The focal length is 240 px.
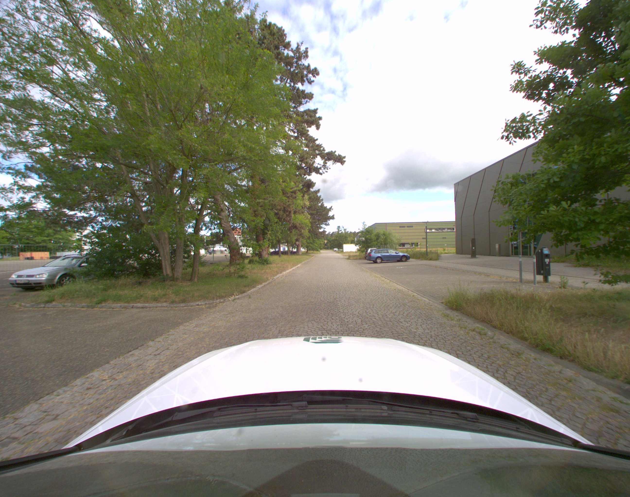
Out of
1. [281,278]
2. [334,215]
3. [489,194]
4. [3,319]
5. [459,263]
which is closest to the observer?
[489,194]

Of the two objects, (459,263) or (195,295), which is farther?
(459,263)

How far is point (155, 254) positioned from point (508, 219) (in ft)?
41.4

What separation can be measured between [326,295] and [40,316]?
758 centimetres

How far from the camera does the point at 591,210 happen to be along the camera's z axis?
5010 mm

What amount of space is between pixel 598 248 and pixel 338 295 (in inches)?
229

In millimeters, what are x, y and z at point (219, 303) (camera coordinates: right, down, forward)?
(-3127, 1731, 7356)

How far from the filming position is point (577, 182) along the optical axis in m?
4.84

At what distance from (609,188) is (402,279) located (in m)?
7.67

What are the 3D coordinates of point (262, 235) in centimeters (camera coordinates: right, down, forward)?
(-467, -92, 1923)

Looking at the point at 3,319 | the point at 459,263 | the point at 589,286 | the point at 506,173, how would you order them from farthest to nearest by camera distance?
the point at 459,263 > the point at 589,286 > the point at 3,319 > the point at 506,173

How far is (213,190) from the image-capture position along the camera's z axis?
21.3 ft

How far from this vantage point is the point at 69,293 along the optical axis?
770cm

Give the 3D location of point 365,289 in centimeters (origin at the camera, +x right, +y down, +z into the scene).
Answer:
(178, 159, 903)

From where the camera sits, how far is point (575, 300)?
5849mm

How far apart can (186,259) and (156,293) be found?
11.5 feet

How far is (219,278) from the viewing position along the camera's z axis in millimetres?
11873

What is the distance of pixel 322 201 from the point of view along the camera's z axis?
158 feet

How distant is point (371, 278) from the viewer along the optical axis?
12.4 m

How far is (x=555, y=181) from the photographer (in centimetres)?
438

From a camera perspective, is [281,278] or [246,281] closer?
[246,281]

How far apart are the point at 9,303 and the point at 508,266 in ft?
76.2

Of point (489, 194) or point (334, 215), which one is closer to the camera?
point (489, 194)
